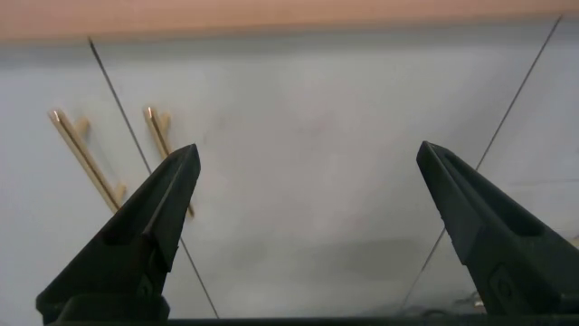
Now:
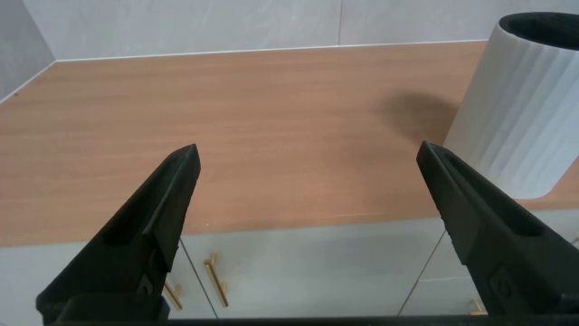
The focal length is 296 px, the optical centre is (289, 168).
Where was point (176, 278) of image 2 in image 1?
[98, 127]
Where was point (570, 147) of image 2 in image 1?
out of view
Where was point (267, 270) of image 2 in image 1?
[246, 119]
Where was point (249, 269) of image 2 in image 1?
[216, 112]
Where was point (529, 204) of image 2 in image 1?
out of view
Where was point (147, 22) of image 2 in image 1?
out of view
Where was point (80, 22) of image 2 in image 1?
out of view
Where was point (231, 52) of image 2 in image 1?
out of view
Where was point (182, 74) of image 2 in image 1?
out of view
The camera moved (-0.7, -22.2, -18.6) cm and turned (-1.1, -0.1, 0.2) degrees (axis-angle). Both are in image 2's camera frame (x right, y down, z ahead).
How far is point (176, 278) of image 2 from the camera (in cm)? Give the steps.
Same point in image 1: (98, 127)
Lens distortion: small
Corrected for the turn = (98, 127) rotated by (1.1, 0.1, -0.2) degrees = (98, 122)
Parallax in y = 122 - 278 = -156 px
Pixels from centre = 122 - 168 = -46 px
Depth = (focal length × move down - pixels from centre × move ahead) / parallax = (296 × (-22.2) - (-46) × (-18.6)) / (-156) = (-6571.2 - 855.6) / (-156) = -7426.8 / (-156) = 47.6 cm
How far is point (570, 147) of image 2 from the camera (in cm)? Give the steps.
Same point in image 1: out of view, so can't triangulate
Depth ≈ 34.8 cm
